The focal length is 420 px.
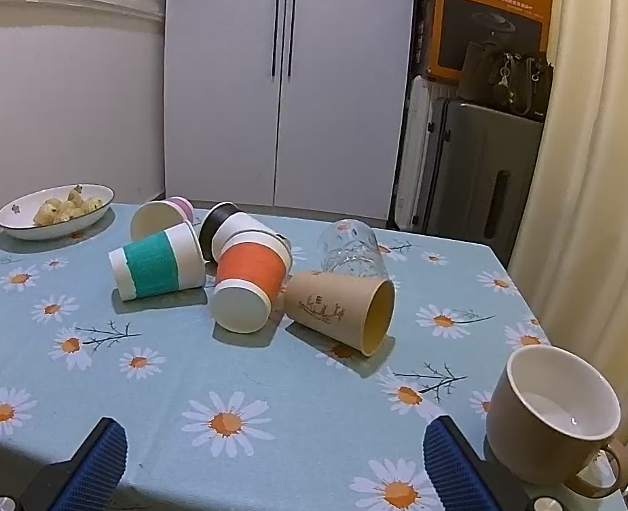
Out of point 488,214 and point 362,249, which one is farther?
point 488,214

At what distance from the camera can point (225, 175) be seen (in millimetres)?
1779

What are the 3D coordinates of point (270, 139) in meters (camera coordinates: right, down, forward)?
(-0.174, -0.490, 1.705)

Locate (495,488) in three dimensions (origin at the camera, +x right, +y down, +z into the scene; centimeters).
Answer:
(4.2, 4.9, 7.5)

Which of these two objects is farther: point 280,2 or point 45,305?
point 280,2

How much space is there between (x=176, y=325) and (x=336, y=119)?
144.0cm

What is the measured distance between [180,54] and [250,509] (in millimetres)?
1759

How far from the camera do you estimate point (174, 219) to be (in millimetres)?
485

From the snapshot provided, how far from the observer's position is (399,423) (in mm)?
296

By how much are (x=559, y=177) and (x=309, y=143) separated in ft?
3.259

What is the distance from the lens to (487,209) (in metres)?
1.236

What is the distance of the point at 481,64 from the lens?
1.143m

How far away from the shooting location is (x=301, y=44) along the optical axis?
1534 mm

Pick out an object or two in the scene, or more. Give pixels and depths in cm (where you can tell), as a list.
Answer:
- teal-sleeved cup (159, 269): 39.6 cm
- clear glass (350, 249)
- orange-sleeved cup (247, 287): 35.5 cm
- beige mug (552, 427): 21.0 cm
- brown paper cup (340, 310): 35.1 cm
- black-rimmed cup (227, 226): 46.0 cm

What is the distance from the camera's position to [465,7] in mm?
1177

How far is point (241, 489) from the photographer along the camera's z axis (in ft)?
0.750

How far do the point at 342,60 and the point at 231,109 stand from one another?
500mm

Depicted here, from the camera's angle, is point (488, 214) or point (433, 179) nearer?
point (488, 214)
